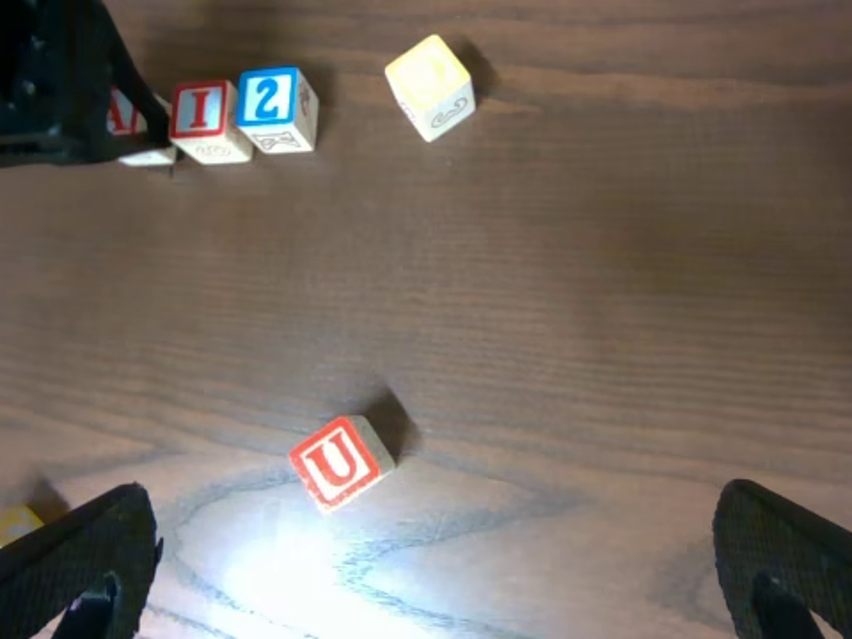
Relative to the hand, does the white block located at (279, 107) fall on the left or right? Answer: left
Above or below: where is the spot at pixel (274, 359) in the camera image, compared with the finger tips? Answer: above
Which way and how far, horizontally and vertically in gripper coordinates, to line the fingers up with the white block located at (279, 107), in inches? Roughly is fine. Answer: 3 left, 2 up
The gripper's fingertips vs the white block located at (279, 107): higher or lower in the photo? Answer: lower
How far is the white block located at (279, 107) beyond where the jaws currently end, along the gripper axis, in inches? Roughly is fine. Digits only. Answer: 8
